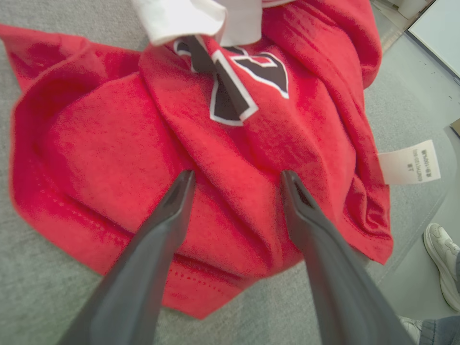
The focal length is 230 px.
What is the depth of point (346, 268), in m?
0.06
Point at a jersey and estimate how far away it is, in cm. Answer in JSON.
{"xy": [116, 153], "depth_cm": 9.1}
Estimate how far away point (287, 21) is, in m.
0.14
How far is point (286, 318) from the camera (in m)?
0.11
